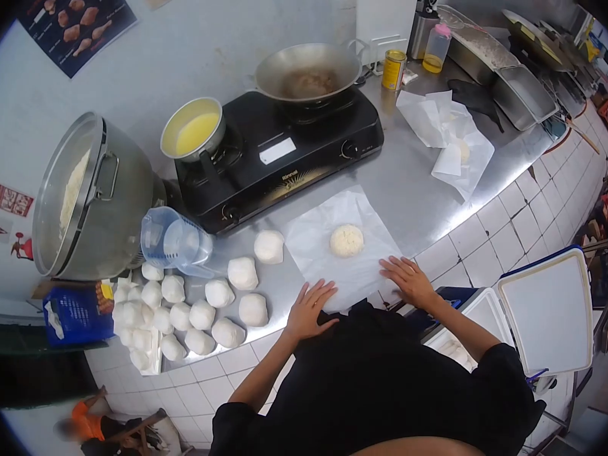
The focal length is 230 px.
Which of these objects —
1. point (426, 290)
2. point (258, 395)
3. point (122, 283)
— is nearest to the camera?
point (258, 395)

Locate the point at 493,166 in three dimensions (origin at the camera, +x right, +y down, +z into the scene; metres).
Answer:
(0.609, -0.197, 0.547)

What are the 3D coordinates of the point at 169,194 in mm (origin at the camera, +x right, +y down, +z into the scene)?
(-473, -116, 718)

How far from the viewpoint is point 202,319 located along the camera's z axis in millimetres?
563

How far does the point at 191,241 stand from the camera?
1.822 ft

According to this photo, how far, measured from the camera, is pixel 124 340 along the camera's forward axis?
1.890ft

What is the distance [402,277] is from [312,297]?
222 mm

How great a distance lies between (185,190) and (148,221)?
0.442 feet

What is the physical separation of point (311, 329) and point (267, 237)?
0.815 feet

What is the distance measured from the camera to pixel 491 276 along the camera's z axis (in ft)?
3.808

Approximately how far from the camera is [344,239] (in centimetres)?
55.4

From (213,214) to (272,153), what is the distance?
0.716ft

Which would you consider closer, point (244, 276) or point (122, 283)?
point (244, 276)

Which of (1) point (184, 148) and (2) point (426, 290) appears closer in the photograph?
(2) point (426, 290)

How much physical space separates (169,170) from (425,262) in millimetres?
1442

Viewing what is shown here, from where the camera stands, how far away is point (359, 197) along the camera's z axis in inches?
22.77

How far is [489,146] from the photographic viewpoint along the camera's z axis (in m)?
0.550

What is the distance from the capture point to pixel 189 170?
567 mm

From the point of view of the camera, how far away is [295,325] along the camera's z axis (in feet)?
1.692

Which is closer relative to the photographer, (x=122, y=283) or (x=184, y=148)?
(x=184, y=148)

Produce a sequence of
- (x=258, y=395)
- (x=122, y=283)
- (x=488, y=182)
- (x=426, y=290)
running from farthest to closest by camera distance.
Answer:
(x=122, y=283) > (x=488, y=182) > (x=426, y=290) > (x=258, y=395)

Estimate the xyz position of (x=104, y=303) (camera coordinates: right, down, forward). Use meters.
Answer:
(-1.587, 0.601, 1.267)

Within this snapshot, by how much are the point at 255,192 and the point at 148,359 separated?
0.699m
